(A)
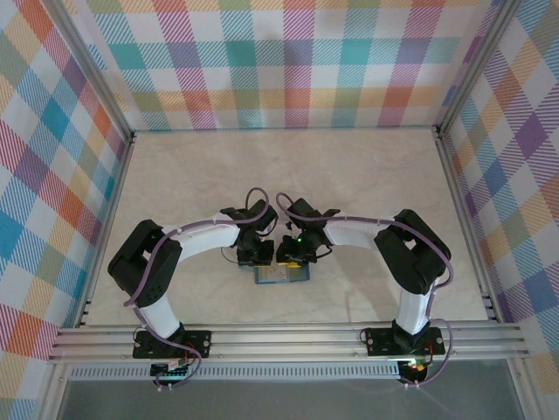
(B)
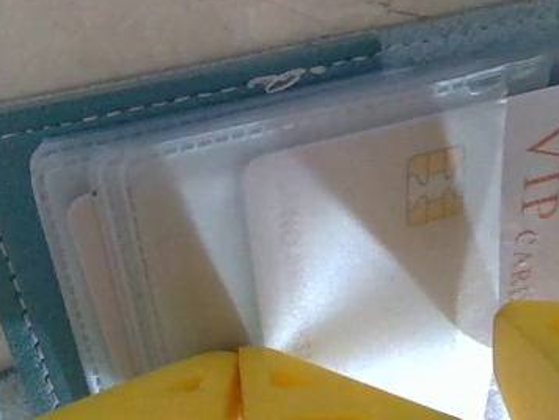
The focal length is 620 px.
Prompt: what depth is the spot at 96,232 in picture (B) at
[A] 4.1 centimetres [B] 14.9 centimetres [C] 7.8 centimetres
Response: [C]

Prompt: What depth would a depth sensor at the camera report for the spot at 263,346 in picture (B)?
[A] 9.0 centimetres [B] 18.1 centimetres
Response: [A]

